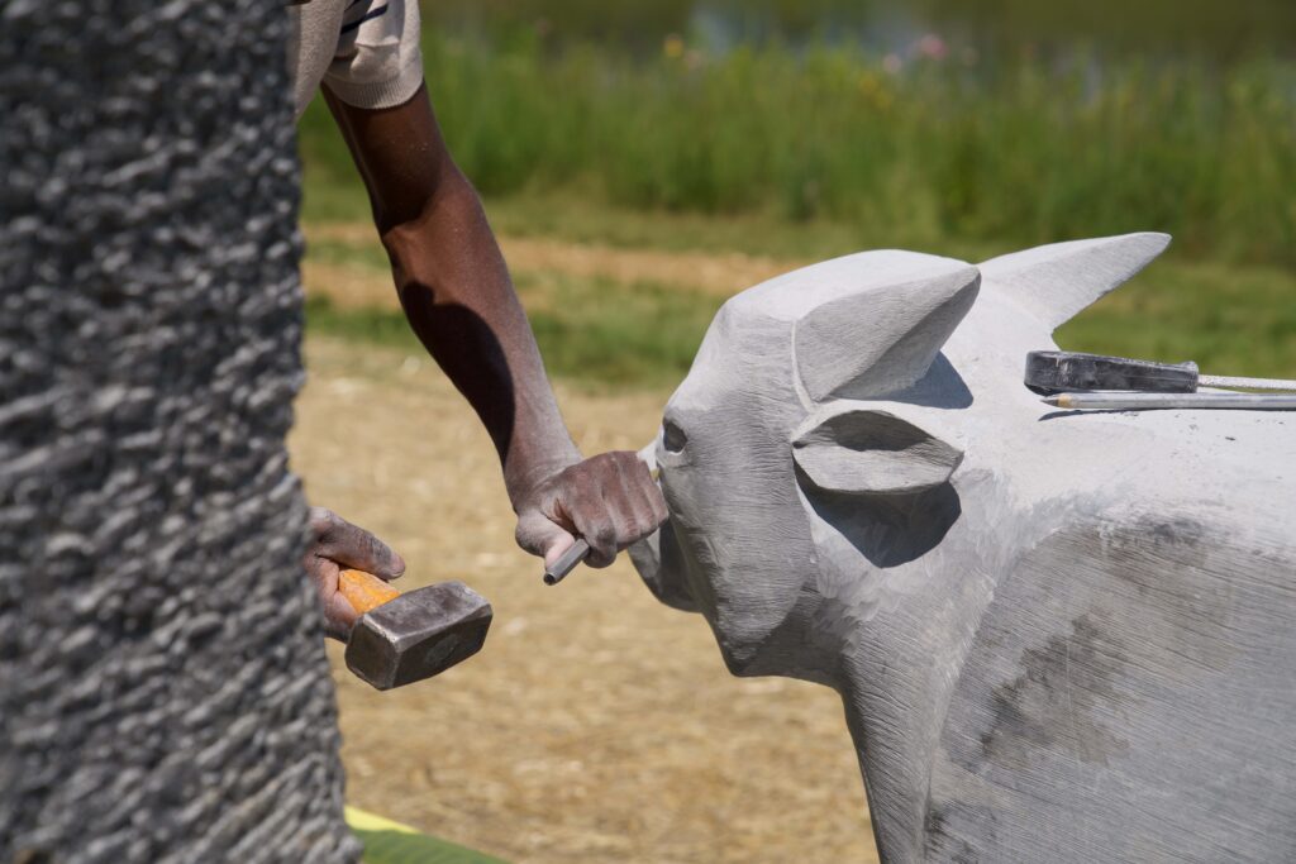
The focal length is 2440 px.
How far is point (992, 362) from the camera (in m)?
1.94
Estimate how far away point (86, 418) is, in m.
1.46
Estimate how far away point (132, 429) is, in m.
1.48
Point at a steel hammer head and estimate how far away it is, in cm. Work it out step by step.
Location: (418, 635)
Edges: (346, 664), (489, 604)
Span in the image = sqrt((489 - 346)**2 + (664 - 604)**2) = 155 px
True span ~ 11.7 cm
Depth = focal length * true span / span in the image = 2440 * 11.7 / 155 = 184.2 cm
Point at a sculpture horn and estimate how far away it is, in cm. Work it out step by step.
Location: (1071, 272)
Edges: (987, 289), (1170, 244)
Span in the image = sqrt((1170 - 987)**2 + (289 - 244)**2) = 188 px
True span ~ 15.5 cm
Depth = focal length * true span / span in the image = 2440 * 15.5 / 188 = 201.2 cm
